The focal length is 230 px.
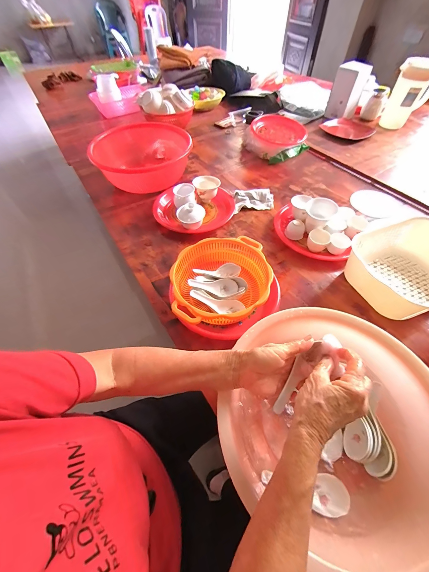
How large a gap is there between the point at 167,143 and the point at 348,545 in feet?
4.013

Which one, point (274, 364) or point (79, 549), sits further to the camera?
point (274, 364)

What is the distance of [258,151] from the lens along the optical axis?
38.06 inches

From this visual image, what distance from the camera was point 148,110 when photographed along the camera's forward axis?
1047 mm

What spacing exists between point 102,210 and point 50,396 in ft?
2.223

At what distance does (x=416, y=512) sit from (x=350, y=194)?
0.838 meters

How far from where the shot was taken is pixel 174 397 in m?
0.536

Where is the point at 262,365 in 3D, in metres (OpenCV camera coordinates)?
(0.067, 0.111, 0.320)

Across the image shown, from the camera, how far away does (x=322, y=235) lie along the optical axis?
2.013 feet

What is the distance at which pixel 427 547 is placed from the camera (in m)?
0.253

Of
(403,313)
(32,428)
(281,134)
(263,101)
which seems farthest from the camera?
(263,101)

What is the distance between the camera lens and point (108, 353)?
0.333 metres

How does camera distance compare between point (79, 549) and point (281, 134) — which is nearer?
point (79, 549)

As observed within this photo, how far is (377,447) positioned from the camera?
341mm

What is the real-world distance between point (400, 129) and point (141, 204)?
1.288m

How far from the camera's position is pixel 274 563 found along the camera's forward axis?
0.645ft

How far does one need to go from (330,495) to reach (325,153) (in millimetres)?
1119

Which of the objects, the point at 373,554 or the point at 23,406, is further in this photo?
the point at 373,554

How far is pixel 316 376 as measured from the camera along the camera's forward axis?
11.10 inches

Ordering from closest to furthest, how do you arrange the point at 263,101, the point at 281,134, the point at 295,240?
1. the point at 295,240
2. the point at 281,134
3. the point at 263,101

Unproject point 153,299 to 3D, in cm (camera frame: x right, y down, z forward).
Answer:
(-15.0, 3.4, 56.1)

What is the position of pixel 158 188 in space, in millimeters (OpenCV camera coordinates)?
(-203, -352, 830)

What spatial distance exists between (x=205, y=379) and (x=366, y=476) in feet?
0.945
